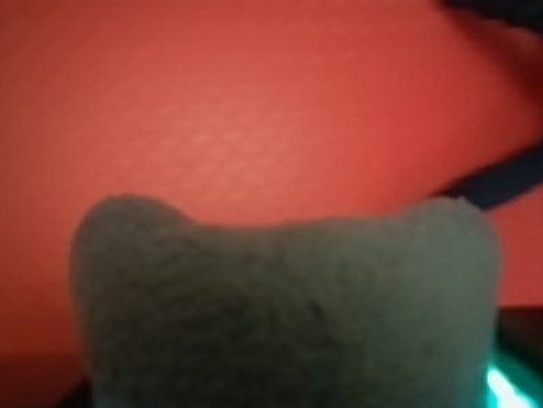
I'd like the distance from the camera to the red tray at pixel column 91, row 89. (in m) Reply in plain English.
The estimated depth of the red tray at pixel column 91, row 89 from the camera is 0.173 m.
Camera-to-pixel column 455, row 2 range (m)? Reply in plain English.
The distance between the lens and pixel column 455, row 2 is 0.190 m.
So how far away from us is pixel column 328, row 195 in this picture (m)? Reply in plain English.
The camera is separated from pixel column 328, row 195 by 0.186 m.
